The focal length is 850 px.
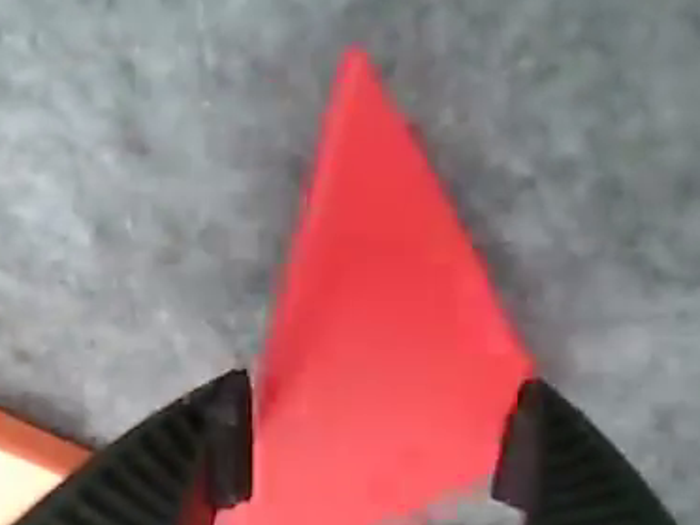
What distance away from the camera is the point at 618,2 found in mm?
118

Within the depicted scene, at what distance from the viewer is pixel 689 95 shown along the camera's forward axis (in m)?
0.122

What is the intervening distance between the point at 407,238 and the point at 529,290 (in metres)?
0.022

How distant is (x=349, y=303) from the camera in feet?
0.429

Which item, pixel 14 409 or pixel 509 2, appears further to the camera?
pixel 14 409

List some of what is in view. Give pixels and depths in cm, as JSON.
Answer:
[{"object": "red triangle", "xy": [373, 245], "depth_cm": 12.7}]

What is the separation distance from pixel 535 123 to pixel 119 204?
6.4cm

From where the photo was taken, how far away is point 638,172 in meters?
0.127

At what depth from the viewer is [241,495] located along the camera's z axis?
0.391 ft

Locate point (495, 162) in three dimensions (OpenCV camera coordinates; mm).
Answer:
(22, -15, 127)

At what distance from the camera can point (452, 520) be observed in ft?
0.492

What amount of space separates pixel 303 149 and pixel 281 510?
2.38 inches

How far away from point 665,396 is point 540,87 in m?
0.055

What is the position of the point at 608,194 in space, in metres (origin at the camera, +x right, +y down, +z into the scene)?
(0.039, -0.010, 0.128)

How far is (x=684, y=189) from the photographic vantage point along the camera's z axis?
12.7 centimetres

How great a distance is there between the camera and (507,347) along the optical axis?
13.4cm
